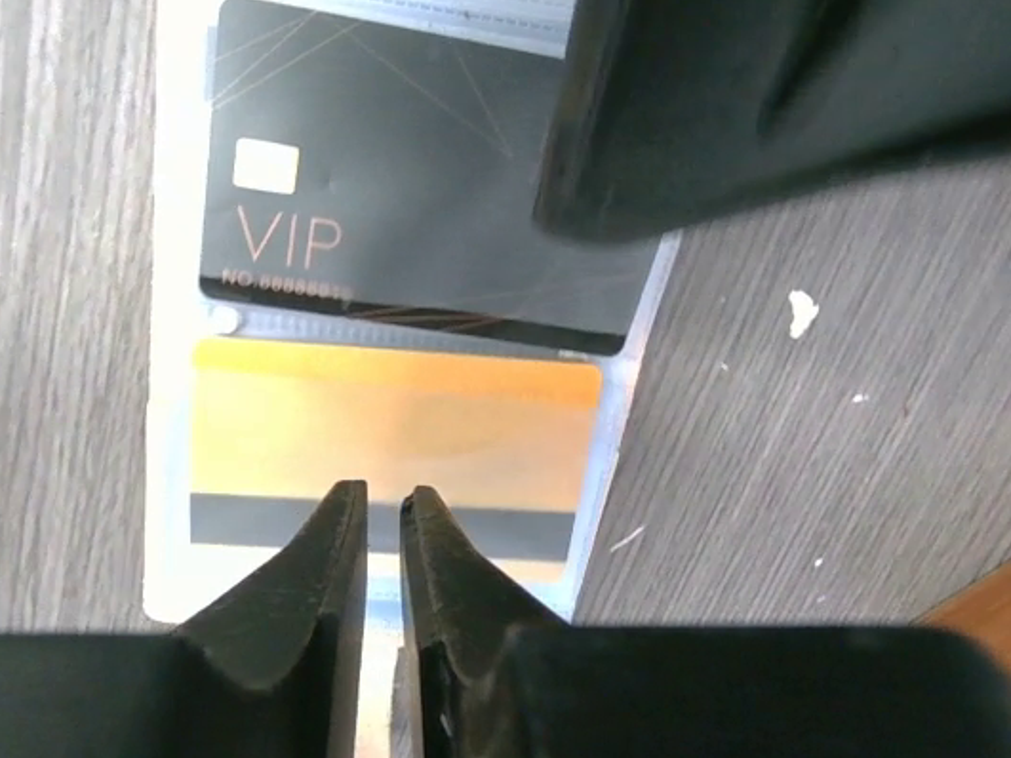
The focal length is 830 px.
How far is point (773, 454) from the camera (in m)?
0.192
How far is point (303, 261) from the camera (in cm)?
15.5
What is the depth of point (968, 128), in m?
0.082
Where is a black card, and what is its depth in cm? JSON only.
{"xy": [379, 124], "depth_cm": 14.3}
